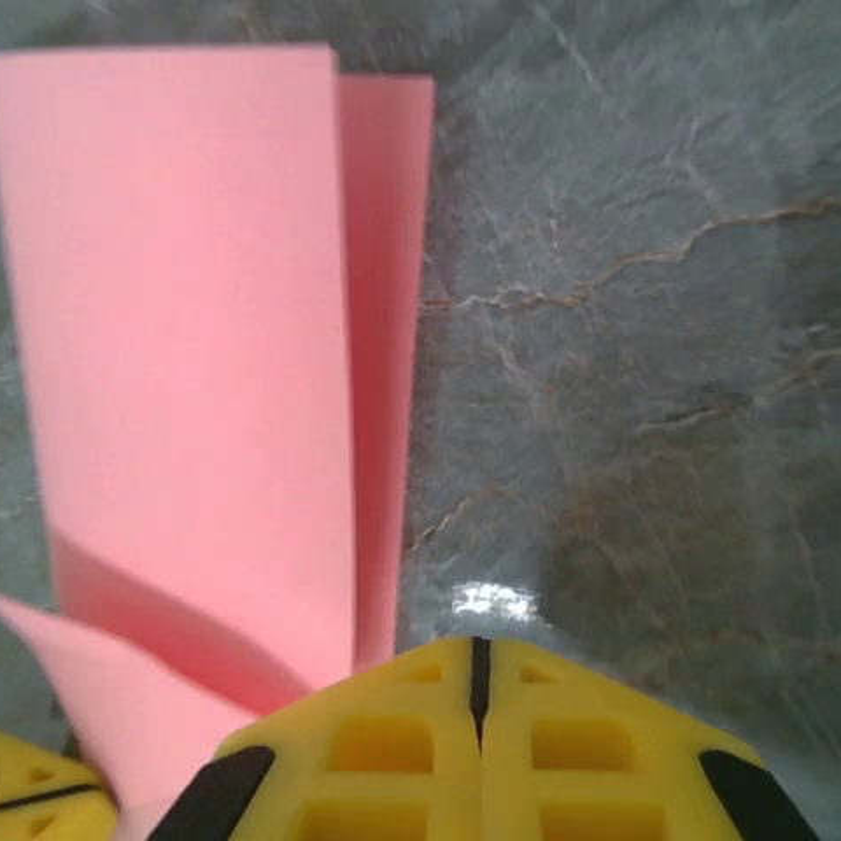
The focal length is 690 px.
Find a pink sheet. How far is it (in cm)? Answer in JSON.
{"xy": [212, 209], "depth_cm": 10.8}
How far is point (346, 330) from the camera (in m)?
0.103
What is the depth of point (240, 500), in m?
0.122
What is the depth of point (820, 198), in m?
0.072
